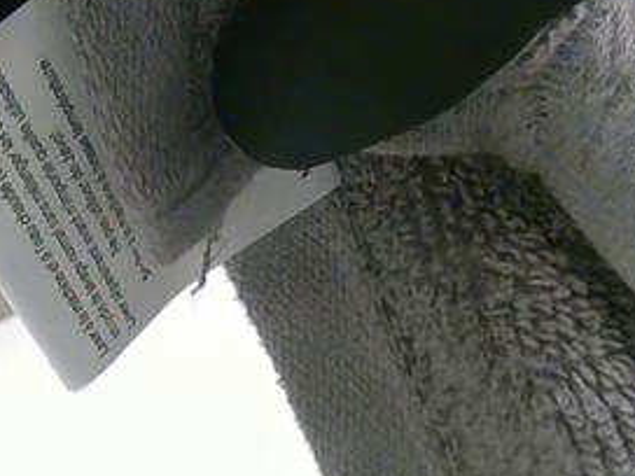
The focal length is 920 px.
Camera distance of the point at (117, 453)? Answer in a sentence.
Relative to the camera, the point at (117, 453) sits at a depth of 41.2 cm.
Camera distance of the point at (257, 463)? Answer in a sentence.
Relative to the camera, the point at (257, 463) sits at a depth of 37.0 cm.
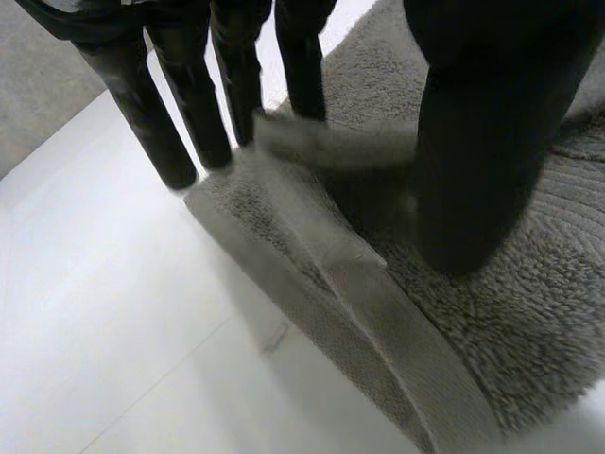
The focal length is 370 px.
Camera distance of the point at (231, 303)? Answer in a sentence.
Relative to the camera, the point at (231, 303) sits at a depth of 19.9 cm.
Camera distance of the point at (105, 412)? Answer in a sentence.
Relative to the camera, the point at (105, 412) sits at a depth of 19.8 cm.
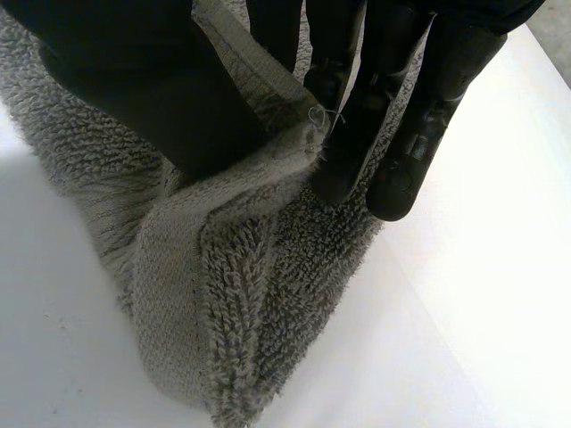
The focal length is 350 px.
Camera distance of the point at (497, 197)? Answer in a sentence.
Relative to the camera, the point at (497, 197) sits at a depth of 25.0 cm.
Camera distance of the point at (356, 370)? Answer in a sentence.
Relative to the camera, the point at (356, 370) sits at a depth of 14.0 cm.
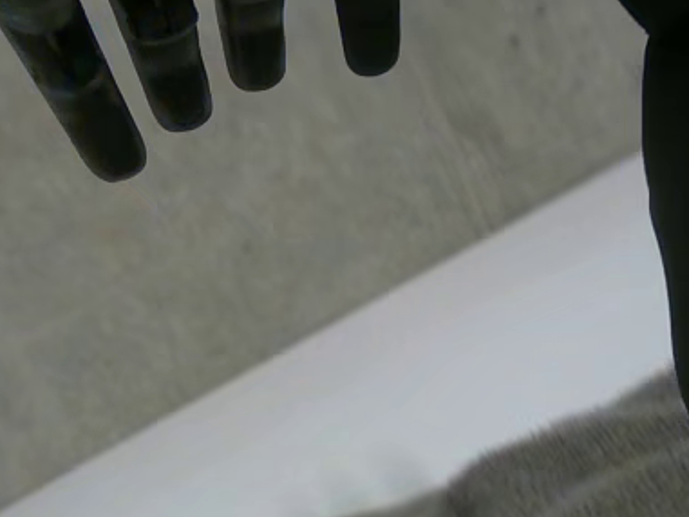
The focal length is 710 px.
Camera distance of the point at (93, 15)? Answer in a sentence.
Relative to the camera, the point at (93, 15) sits at a depth of 57.8 cm.
Camera distance of the point at (500, 49)? Answer in a sentence.
Relative to the camera, the point at (500, 49) sits at a depth of 65.9 cm.
